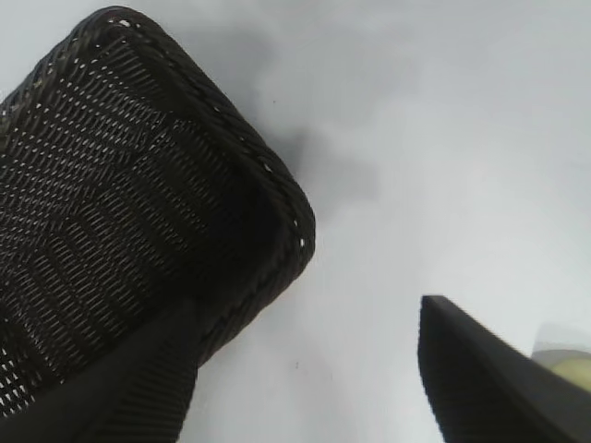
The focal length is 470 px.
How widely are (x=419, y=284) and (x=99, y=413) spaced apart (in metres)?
0.252

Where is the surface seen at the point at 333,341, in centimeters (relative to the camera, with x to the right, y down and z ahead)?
(2.3, 8.5, 30.7)

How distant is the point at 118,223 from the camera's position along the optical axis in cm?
34.6

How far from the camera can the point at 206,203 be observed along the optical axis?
33.2 centimetres

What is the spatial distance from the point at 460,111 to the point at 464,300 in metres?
0.120

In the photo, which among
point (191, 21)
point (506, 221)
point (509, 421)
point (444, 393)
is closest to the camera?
point (509, 421)

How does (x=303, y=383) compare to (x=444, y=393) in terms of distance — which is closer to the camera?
(x=444, y=393)

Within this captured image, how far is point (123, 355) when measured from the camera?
0.091 m

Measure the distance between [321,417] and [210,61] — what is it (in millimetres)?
260

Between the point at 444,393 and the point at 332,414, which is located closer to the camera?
the point at 444,393

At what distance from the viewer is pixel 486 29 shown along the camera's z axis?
1.010 ft

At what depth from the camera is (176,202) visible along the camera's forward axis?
1.109 ft

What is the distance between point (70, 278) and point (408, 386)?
0.814 feet

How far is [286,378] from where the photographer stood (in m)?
0.311

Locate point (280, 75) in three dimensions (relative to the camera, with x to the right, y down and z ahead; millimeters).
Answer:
(-13, -97, 337)

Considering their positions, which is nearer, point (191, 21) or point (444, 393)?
point (444, 393)

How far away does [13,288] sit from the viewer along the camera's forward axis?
13.28 inches

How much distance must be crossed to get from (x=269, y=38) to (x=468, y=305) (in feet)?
0.744

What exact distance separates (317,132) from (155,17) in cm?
15.9

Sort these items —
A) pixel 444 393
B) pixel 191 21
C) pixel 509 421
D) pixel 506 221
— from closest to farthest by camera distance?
pixel 509 421
pixel 444 393
pixel 506 221
pixel 191 21

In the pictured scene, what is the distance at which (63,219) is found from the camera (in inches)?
13.88

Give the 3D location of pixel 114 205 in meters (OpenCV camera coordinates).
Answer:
(-0.135, -0.004, 0.349)

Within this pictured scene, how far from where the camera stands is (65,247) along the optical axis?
0.351 meters
